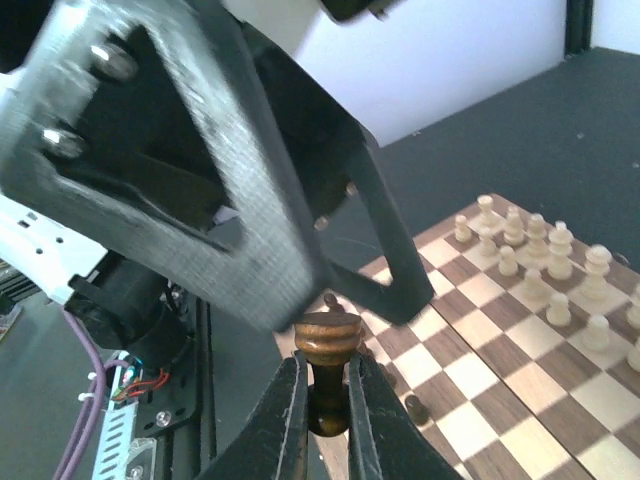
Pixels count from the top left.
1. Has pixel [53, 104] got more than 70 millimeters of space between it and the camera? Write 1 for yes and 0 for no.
1
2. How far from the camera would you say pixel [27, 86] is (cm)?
The depth is 8.5 centimeters.
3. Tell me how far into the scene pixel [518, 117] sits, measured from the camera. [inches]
Around 22.3 inches.
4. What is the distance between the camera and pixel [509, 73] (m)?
I'd estimate 0.705 meters.
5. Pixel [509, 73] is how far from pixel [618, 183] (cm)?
38.4 centimeters
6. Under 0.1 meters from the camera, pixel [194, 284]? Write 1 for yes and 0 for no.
1
